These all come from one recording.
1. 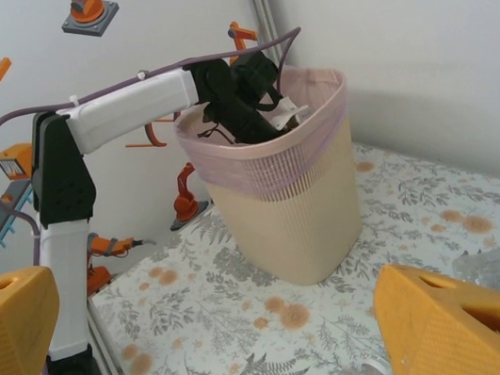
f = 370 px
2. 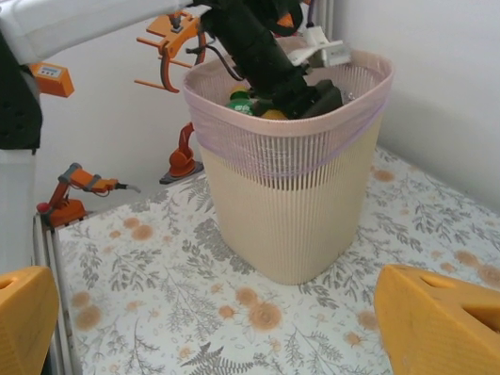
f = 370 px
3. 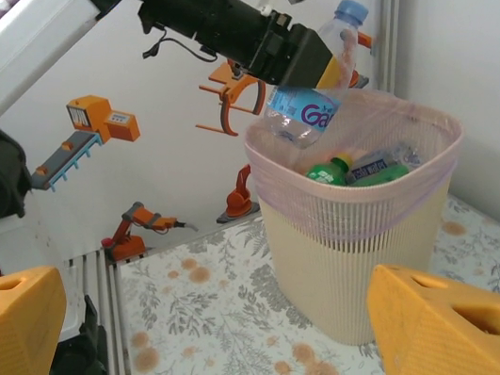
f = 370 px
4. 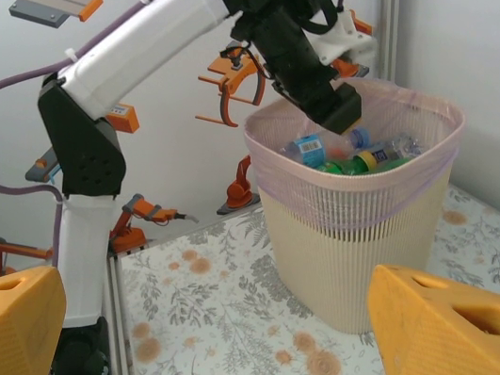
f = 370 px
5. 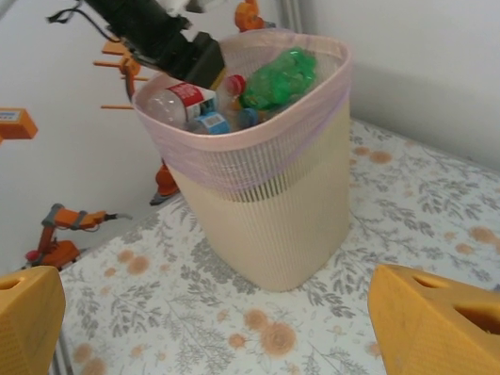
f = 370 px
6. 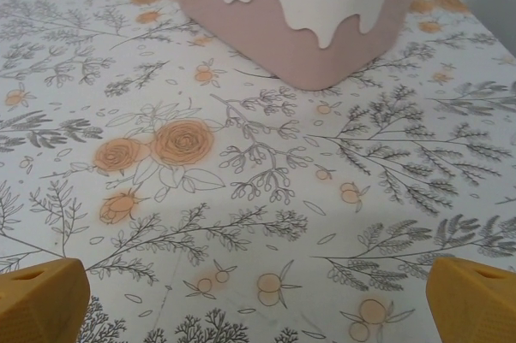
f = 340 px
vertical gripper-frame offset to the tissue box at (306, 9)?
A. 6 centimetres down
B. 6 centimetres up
B. 6 centimetres up
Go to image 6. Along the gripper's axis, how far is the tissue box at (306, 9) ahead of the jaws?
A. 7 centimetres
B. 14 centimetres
B. 14 centimetres
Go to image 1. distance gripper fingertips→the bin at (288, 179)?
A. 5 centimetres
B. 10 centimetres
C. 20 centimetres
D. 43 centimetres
D. 43 centimetres
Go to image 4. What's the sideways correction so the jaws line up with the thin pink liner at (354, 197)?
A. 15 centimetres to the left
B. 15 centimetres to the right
B. 15 centimetres to the right
